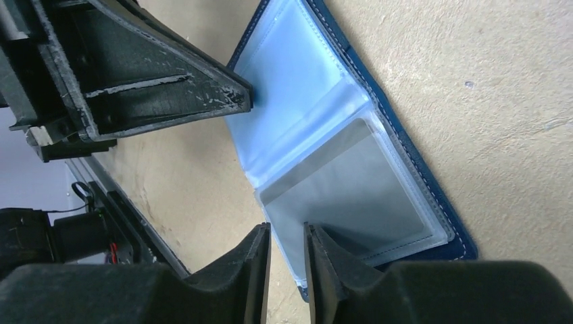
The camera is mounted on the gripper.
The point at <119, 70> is 7.1 centimetres above the table.
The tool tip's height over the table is 2.3 centimetres.
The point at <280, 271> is 0.0 centimetres above the table.
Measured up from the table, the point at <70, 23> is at 8.8 centimetres.
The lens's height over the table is 12.4 centimetres.
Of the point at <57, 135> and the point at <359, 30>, the point at <57, 135> is higher.
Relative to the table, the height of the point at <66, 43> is 9.2 centimetres.
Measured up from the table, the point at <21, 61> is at 10.7 centimetres.
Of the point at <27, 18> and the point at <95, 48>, the point at <27, 18> is higher.
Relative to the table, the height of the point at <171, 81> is 5.2 centimetres.
